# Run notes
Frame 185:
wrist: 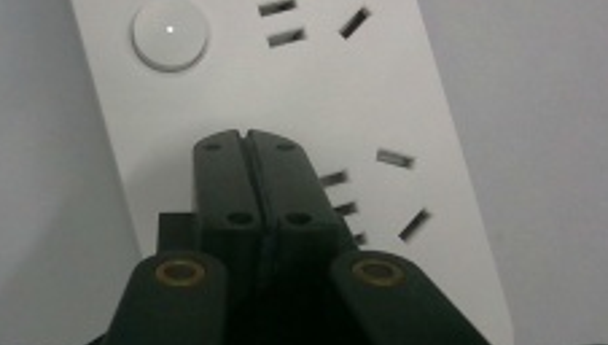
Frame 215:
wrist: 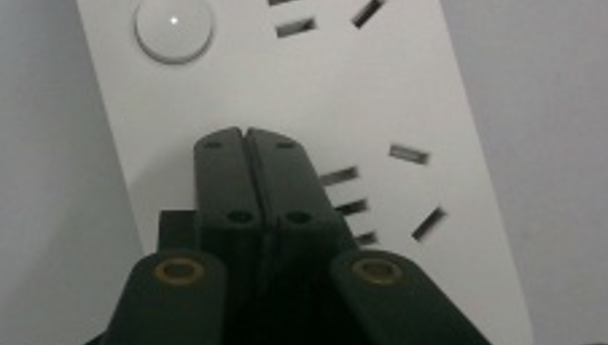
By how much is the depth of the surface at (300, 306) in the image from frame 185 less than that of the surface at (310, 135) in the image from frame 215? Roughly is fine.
3 centimetres
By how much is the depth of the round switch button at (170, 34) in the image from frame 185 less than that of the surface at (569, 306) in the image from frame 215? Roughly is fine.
4 centimetres
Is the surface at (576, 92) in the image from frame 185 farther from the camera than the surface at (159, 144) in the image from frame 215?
yep
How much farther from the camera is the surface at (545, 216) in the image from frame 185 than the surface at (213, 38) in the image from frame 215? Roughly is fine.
5 centimetres
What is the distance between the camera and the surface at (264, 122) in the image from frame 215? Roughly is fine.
approx. 11 centimetres
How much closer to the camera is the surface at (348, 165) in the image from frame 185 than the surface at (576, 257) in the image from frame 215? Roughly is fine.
3 centimetres
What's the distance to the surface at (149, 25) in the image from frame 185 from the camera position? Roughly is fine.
approx. 11 centimetres
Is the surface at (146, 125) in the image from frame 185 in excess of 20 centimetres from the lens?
nope
